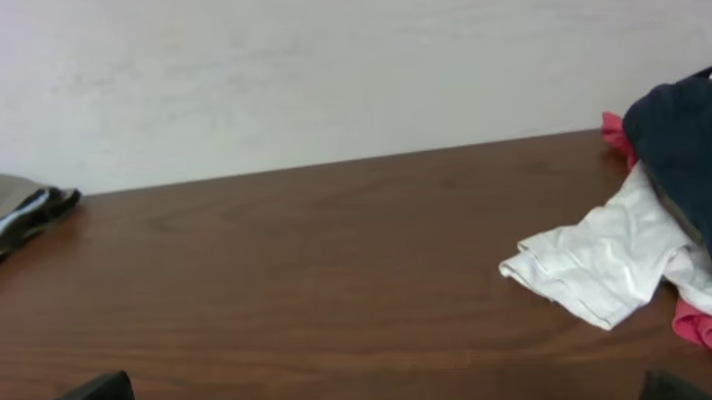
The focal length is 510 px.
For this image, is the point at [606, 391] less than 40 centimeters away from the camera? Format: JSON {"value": true}
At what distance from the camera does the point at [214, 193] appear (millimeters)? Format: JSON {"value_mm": 626}
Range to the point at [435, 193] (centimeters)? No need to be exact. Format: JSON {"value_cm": 52}
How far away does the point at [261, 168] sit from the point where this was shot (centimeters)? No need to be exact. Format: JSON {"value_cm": 65}
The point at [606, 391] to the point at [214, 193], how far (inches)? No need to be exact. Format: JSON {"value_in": 19}
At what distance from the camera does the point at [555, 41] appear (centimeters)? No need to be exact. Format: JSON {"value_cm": 54}
